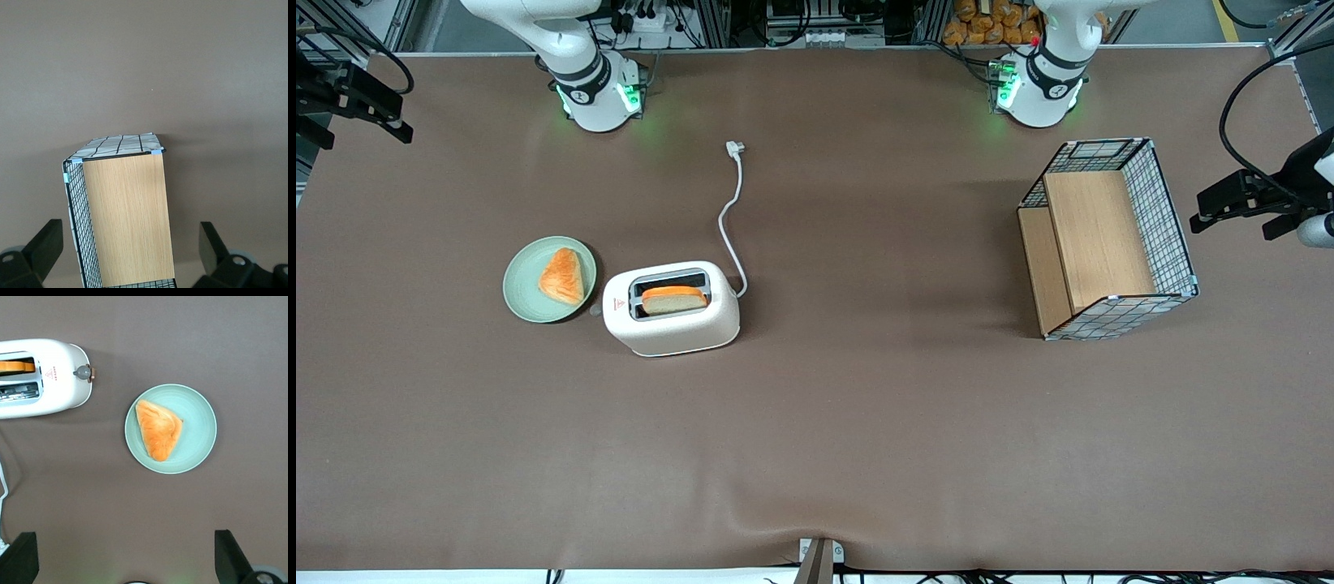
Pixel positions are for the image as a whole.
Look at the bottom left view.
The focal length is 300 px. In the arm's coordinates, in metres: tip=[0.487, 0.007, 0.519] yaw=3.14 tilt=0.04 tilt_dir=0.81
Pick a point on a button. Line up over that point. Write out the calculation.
Button: at (83, 372)
Spot straight below the gripper: (151, 413)
Offset right in the picture ≈ -0.113 m
Offset up in the picture ≈ 0.087 m
Picture right, in the arm's axes = (cos(yaw), sin(yaw)) = (cos(3.14), sin(3.14)) = (-1.000, 0.002)
Picture up, in the arm's axes = (-sin(yaw), cos(yaw)) = (-0.002, -1.000)
Move = offset right × picture right + offset up × picture up = -0.113 × (-1.000, 0.002) + 0.087 × (-0.002, -1.000) = (0.113, -0.087) m
Goal = tip + move = (0.487, 0.007) + (0.113, -0.087) = (0.600, -0.080) m
Distance to move = √(0.113² + (-0.087)²) = 0.143 m
Lined up before the move (within 0.02 m)? 0.143 ≥ 0.02, so no
